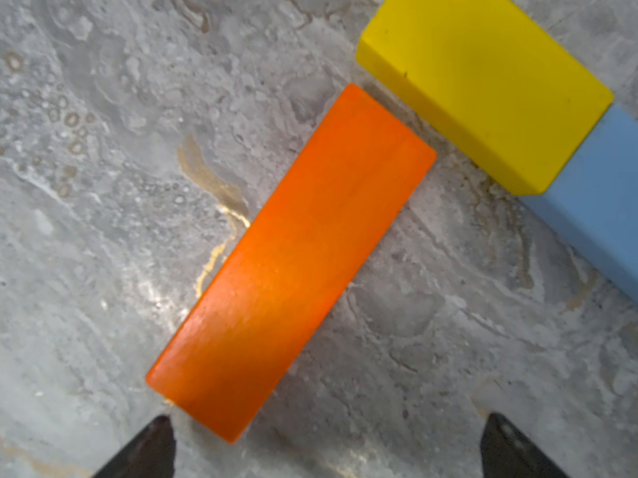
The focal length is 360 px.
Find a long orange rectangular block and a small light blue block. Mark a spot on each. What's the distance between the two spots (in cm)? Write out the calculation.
Long orange rectangular block: pixel (324, 218), depth ≈ 9.1 cm
Small light blue block: pixel (627, 205), depth ≈ 9.3 cm
Offset in the image plane ≈ 8.0 cm
Depth offset = 9.3 - 9.1 = 0.2 cm
Distance = sqrt(offset in the image plane^2 + depth offset^2) = sqrt(8.0^2 + 0.2^2) = 8.0 cm
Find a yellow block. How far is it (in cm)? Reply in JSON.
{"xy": [454, 49], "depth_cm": 8.9}
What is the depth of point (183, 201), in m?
0.102
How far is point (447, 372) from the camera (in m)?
0.110
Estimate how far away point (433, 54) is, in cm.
8.9
